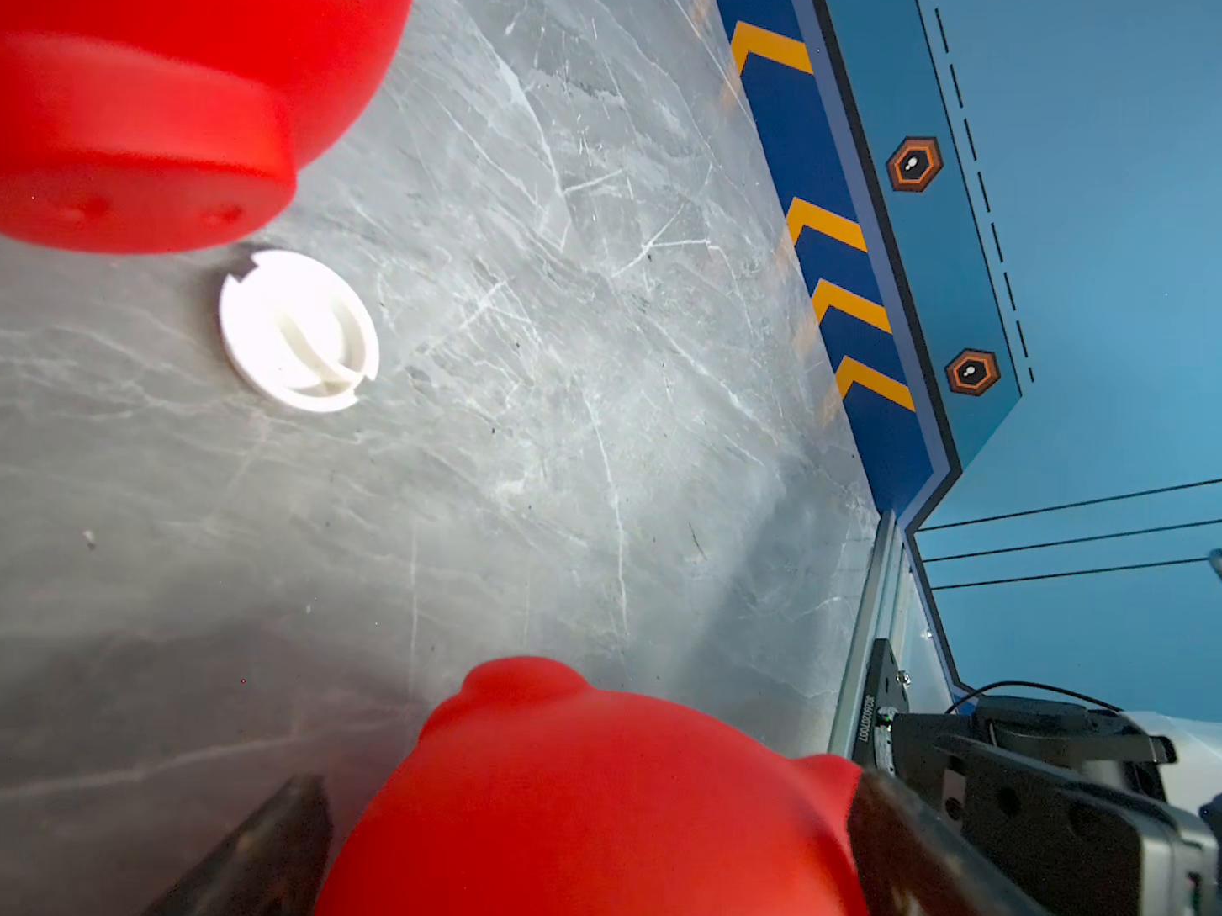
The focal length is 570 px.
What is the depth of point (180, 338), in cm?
11.8
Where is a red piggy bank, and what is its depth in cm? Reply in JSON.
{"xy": [585, 845], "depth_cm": 7.4}
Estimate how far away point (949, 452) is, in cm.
61.1
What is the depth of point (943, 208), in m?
0.537
